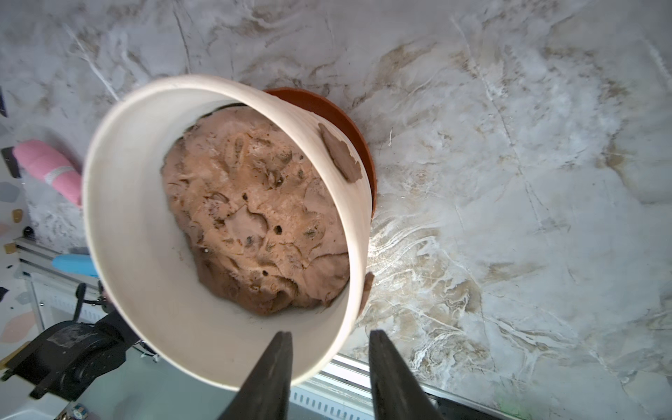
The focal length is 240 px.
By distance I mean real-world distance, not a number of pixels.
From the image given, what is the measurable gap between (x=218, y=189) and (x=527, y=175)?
0.309 m

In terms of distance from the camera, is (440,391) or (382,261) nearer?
(382,261)

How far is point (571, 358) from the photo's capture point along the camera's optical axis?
0.289 meters

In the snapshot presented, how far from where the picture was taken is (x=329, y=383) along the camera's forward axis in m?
0.386

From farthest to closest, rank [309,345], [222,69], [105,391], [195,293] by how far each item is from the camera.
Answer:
[105,391] → [222,69] → [195,293] → [309,345]

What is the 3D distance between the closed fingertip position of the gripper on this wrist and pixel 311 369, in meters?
0.079

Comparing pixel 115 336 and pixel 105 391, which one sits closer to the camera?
pixel 115 336

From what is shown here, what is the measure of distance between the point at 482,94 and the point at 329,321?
0.823ft

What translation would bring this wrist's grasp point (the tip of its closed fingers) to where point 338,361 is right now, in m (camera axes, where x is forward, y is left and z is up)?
(0.276, -0.011, -0.174)

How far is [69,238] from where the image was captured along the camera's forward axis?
1.429 feet

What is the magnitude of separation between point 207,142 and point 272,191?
64 mm

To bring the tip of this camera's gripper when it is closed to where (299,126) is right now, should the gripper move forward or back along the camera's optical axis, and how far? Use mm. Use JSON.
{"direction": "forward", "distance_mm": 21}

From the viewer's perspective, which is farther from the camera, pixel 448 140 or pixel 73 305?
pixel 73 305

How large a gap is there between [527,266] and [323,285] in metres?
0.243

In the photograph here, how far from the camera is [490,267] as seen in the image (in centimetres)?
28.1

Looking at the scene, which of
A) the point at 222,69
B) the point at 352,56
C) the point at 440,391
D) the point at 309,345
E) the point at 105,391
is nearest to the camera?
the point at 309,345

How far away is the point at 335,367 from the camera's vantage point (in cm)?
37.5

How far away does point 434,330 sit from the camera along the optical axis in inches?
12.55

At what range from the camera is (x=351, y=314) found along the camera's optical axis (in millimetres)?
134

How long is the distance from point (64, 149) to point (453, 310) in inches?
24.95

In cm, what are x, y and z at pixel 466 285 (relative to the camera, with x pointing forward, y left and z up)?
(29.3, -16.9, -8.9)

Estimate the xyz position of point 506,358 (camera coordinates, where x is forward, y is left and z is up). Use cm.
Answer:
(30.8, -23.0, -18.4)

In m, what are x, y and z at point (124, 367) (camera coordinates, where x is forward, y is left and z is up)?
(0.502, 0.441, -0.317)

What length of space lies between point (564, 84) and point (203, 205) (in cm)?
35.4

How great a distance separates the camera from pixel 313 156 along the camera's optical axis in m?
0.110

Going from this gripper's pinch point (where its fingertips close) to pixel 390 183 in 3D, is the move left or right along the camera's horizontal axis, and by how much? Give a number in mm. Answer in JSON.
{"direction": "right", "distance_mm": 70}

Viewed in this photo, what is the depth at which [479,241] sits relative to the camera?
0.276 m
